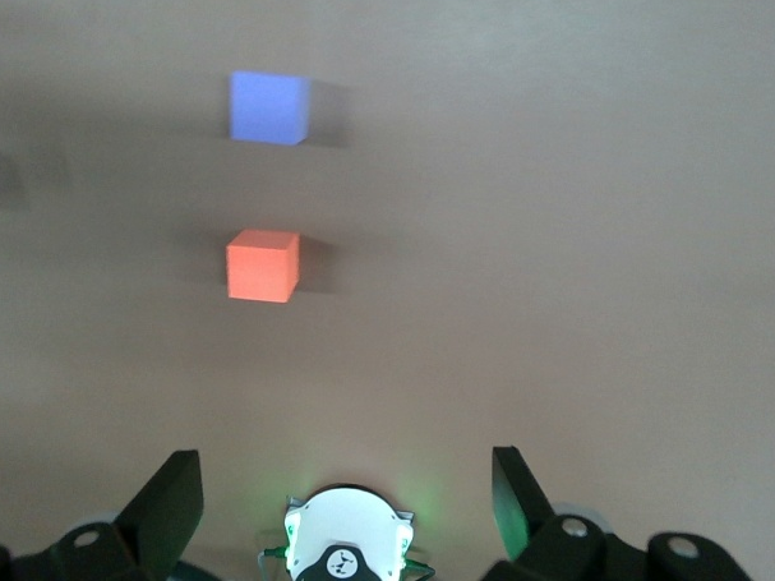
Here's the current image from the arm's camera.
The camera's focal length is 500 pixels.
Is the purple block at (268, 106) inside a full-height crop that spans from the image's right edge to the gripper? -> No.
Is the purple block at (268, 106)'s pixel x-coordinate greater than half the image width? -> No.
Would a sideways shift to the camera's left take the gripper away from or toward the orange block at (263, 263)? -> Toward.
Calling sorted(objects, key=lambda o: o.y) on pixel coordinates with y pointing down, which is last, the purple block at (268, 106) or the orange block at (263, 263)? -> The orange block.
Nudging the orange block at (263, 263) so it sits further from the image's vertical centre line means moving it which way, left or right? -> Left.
